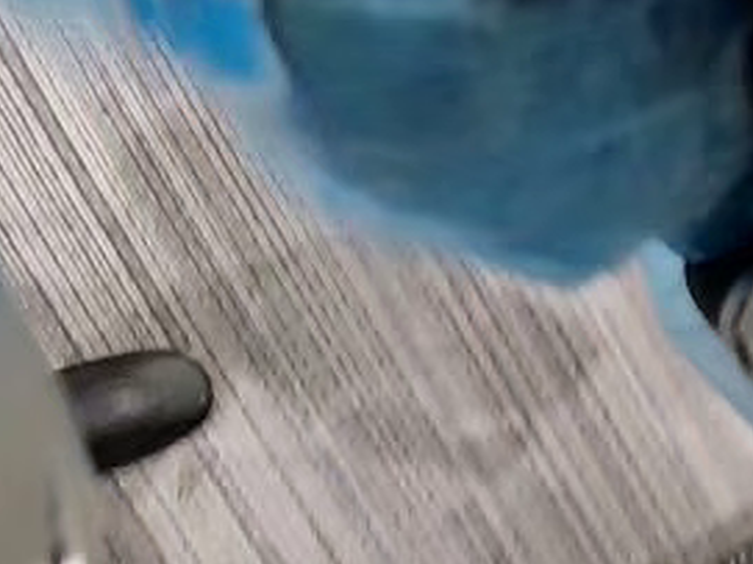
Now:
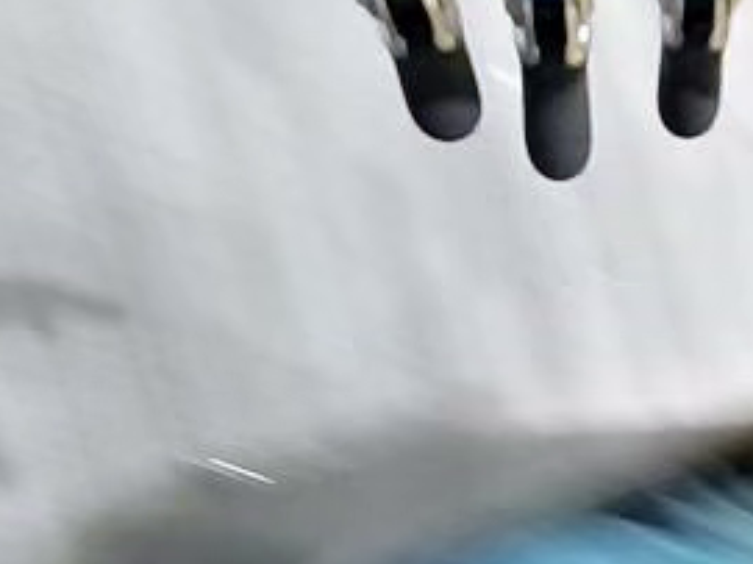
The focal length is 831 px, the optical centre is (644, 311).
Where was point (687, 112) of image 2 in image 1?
moved
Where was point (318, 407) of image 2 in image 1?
[733, 533]
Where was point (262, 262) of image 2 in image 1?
[659, 418]
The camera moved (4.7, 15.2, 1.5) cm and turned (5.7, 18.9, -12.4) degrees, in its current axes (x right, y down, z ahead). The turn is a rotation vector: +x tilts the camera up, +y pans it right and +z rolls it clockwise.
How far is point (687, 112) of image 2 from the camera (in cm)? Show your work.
Same point in image 1: it moved, so can't triangulate
Depth by eye ≈ 18.6 cm
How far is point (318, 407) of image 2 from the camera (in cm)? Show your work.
Same point in image 1: (733, 533)
Lens distortion: small
Corrected for the turn = (733, 533) rotated by (-5.7, -18.9, 12.4) degrees = (392, 617)
Disparity in y = 617 - 407 = 210 px
Pixels from centre = 617 - 311 = 306 px
Depth = (focal length × move down - pixels from centre × move ahead) / disparity = (831 × 15.2 - 306 × 1.5) / 210 = (12631.2 - 459) / 210 = 12172.2 / 210 = 58.0 cm
